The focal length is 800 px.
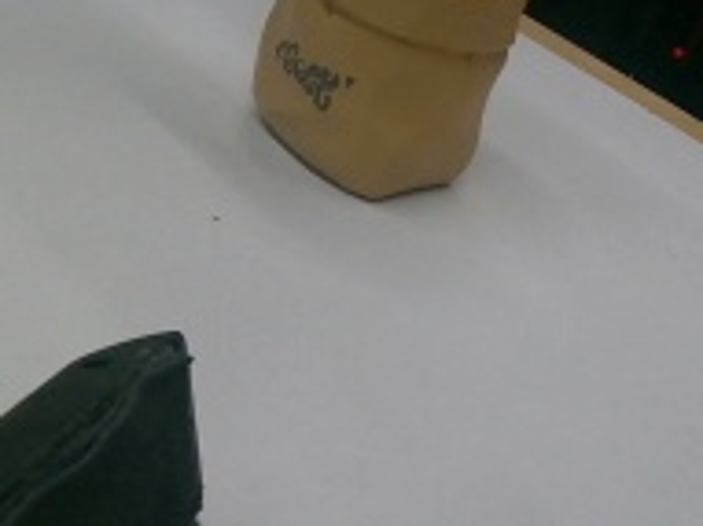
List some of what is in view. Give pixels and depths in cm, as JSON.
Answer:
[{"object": "holder", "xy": [388, 57], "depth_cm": 25.4}]

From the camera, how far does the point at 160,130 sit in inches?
11.29

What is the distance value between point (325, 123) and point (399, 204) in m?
0.038

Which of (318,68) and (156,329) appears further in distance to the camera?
(318,68)

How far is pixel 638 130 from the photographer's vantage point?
40.9 cm

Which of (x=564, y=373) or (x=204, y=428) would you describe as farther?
(x=564, y=373)

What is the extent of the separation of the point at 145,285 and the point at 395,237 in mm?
84

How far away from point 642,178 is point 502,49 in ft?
0.427

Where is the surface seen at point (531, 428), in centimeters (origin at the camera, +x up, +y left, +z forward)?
(-4.4, -4.8, 20.5)

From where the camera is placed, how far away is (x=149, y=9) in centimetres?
37.2

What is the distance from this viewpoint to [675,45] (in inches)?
71.90

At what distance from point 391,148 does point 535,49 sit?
243 mm

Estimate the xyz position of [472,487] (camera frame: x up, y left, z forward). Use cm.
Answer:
(-5.3, -2.9, 18.4)

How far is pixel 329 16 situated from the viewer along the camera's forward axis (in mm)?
261

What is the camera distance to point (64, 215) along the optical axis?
9.31 inches

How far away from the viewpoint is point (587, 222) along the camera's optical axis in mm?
310

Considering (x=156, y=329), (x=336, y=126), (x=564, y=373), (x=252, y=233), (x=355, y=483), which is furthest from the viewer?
(x=336, y=126)

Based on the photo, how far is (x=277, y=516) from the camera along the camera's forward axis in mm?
167
